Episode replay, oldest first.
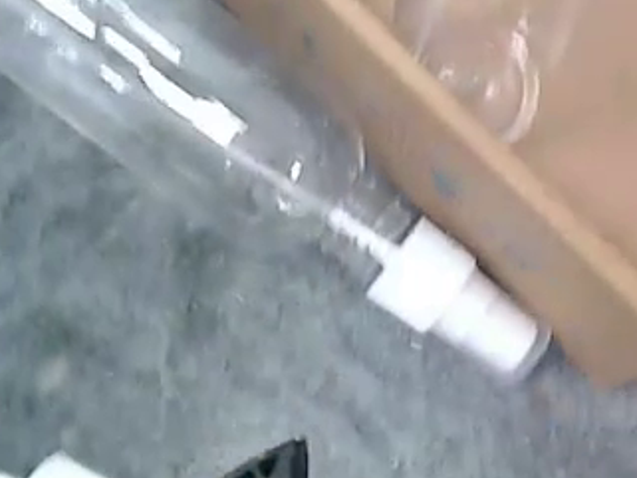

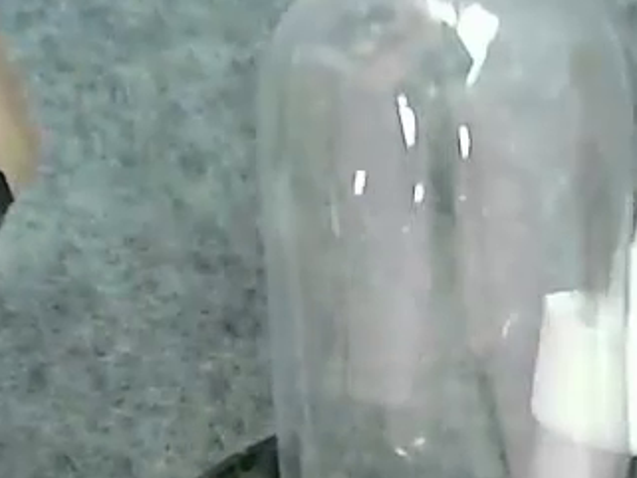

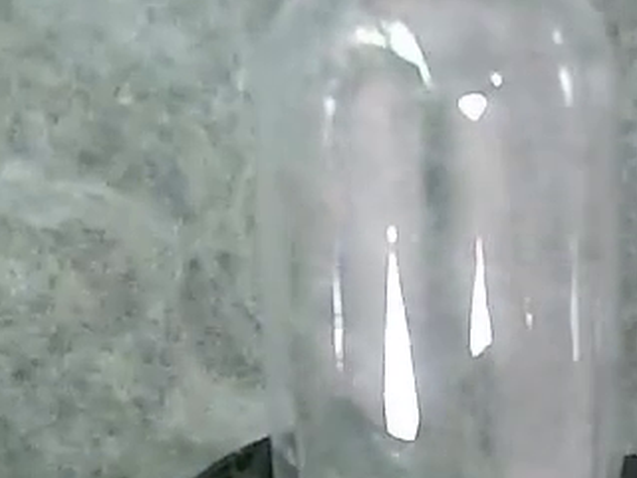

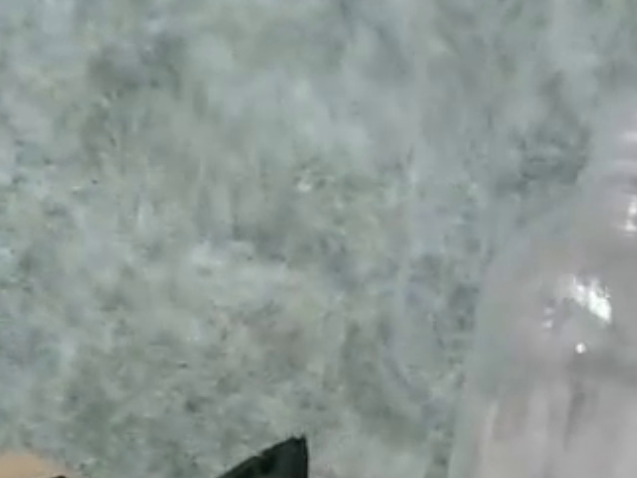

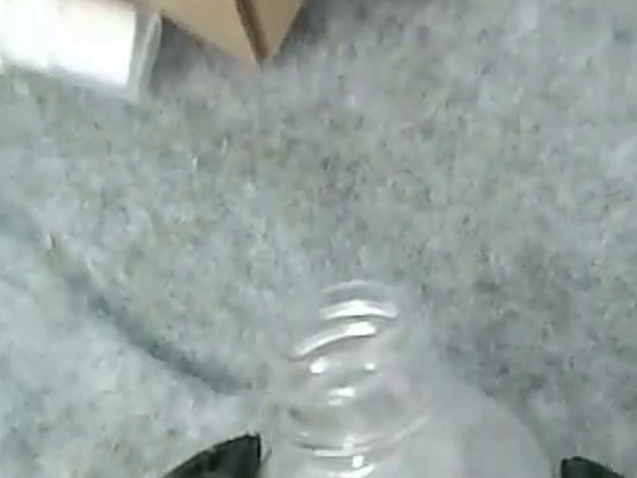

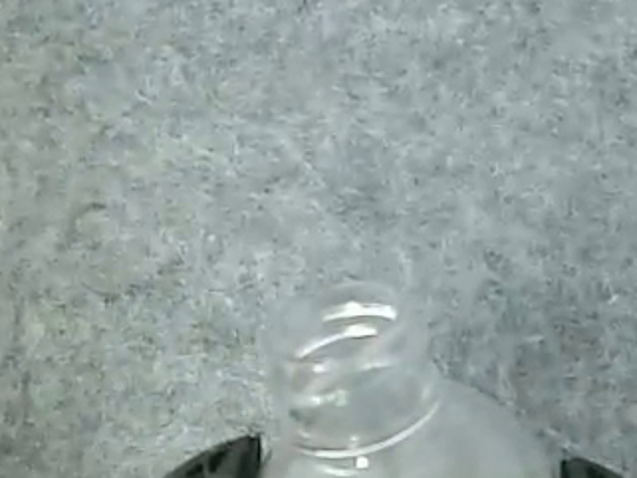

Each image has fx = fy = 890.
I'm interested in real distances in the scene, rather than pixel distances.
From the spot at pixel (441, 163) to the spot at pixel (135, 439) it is 102 mm.
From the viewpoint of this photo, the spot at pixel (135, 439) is 214 mm away.
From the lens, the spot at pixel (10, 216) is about 243 mm away.
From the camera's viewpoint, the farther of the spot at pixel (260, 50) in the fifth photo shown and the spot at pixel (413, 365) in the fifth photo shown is the spot at pixel (260, 50) in the fifth photo shown.
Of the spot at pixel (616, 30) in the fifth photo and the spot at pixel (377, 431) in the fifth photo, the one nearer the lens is the spot at pixel (377, 431) in the fifth photo.
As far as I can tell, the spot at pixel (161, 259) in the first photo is 225 mm from the camera.
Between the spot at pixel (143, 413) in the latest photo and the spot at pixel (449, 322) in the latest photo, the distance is 77 mm.
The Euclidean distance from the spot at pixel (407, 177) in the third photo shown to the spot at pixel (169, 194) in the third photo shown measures 45 mm.
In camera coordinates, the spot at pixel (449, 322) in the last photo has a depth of 214 mm.
